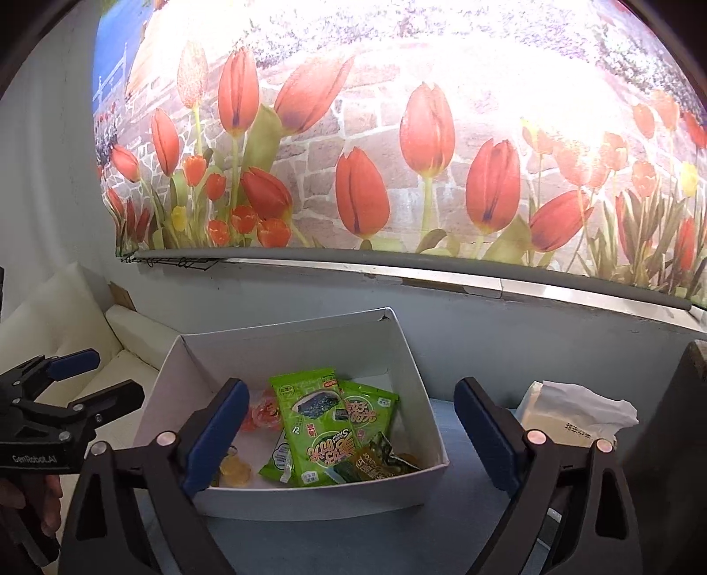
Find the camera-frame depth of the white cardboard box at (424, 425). approx. 0.220 metres
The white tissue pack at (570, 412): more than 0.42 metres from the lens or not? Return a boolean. false
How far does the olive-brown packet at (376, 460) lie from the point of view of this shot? approx. 0.241 metres
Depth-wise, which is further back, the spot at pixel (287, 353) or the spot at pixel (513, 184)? the spot at pixel (287, 353)
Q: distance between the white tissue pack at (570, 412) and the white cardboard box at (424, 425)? approx. 0.143 metres
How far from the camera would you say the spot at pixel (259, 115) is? approx. 0.265 metres
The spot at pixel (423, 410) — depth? approx. 0.221 metres
